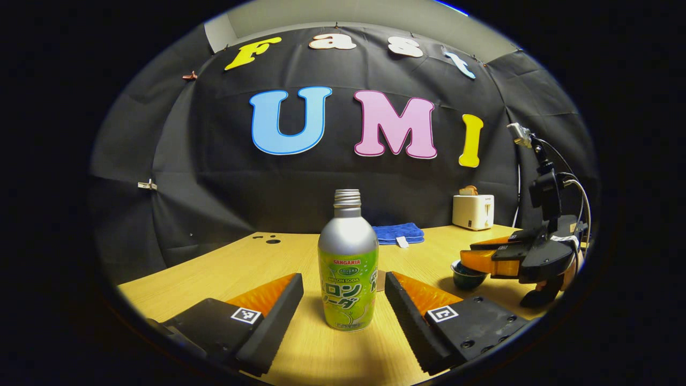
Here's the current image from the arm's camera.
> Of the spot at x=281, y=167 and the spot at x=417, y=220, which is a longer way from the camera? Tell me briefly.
My answer is the spot at x=417, y=220.
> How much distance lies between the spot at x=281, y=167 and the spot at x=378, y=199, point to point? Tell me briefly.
Roughly 39.6 centimeters in a straight line.
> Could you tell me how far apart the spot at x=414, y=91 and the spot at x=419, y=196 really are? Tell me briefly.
Roughly 54.0 centimeters in a straight line.
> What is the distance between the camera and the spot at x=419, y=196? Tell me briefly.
67.8 centimeters.
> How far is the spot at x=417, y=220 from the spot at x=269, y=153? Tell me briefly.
Roughly 68.1 centimeters.
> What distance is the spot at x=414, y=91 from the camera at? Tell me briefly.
57.7 centimeters, roughly.
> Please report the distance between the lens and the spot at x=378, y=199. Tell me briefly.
I'd estimate 65.9 centimeters.
